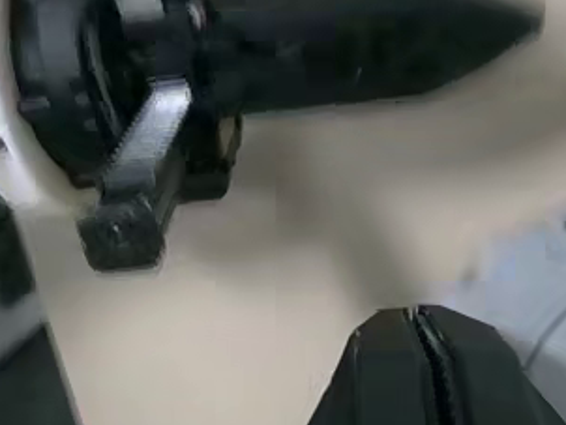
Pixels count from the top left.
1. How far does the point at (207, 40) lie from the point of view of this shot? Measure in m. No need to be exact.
0.16 meters
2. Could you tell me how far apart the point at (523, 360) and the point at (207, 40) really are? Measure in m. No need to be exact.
0.10 meters
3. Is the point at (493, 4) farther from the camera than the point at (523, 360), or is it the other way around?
The point at (493, 4)
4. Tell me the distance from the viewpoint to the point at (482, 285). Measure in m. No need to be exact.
0.10 meters
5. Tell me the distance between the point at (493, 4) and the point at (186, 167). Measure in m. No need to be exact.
0.07 meters
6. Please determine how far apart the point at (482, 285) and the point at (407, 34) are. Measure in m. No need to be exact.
0.07 meters
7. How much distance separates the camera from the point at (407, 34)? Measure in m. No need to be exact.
0.16 meters
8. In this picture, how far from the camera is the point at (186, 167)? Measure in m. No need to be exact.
0.17 meters
